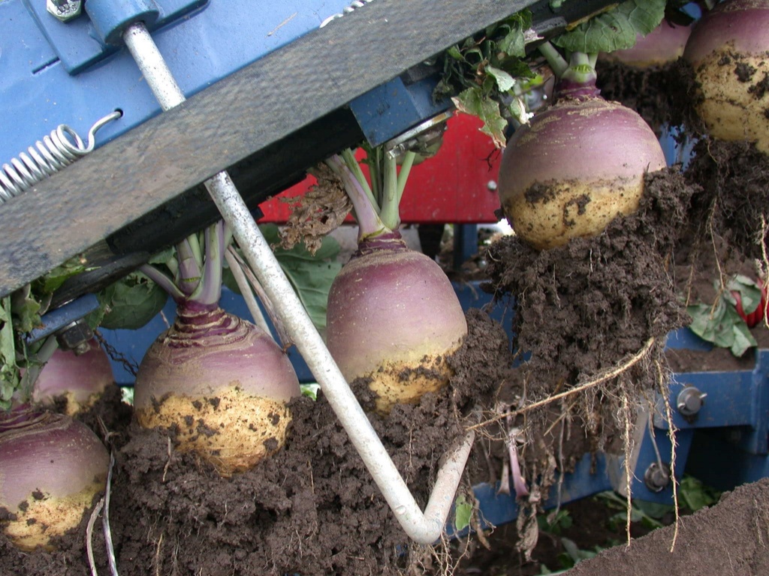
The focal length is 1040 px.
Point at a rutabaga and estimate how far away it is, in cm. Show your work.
Location: (215, 370)
Endpoints: (182, 243), (240, 471)
Apparent span = √((240 - 182)² + (471 - 243)²) = 235 px
Real span ≈ 17.3 cm
Depth = focal length · real span / apparent span = 1040 · 17.3 / 235 = 76.6 cm
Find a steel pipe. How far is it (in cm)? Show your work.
Location: (308, 330)
Endpoints: (123, 34), (438, 538)
Apparent span = √((438 - 123)² + (538 - 34)²) = 594 px
Real span ≈ 37.2 cm
Depth = focal length · real span / apparent span = 1040 · 37.2 / 594 = 65.1 cm
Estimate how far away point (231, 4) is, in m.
0.653
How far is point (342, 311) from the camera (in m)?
0.783
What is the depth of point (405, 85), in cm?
70.9
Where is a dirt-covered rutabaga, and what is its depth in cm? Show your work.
Location: (390, 296)
Endpoints: (370, 151), (407, 403)
Apparent span = √((407 - 370)² + (403 - 151)²) = 255 px
Real span ≈ 19.0 cm
Depth = focal length · real span / apparent span = 1040 · 19.0 / 255 = 77.5 cm
